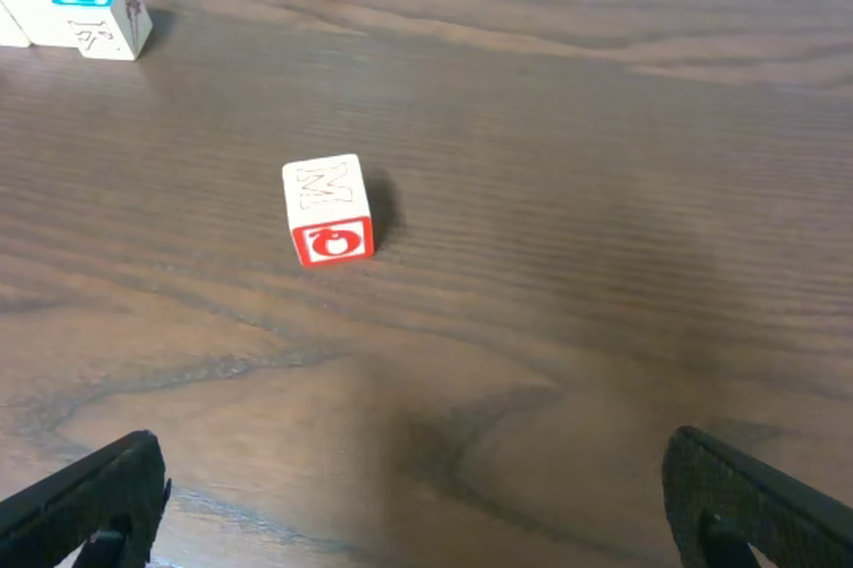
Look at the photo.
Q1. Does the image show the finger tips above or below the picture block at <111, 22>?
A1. below

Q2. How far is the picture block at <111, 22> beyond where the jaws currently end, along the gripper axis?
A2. 20.4 centimetres

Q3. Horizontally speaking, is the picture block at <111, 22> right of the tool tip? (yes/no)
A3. no

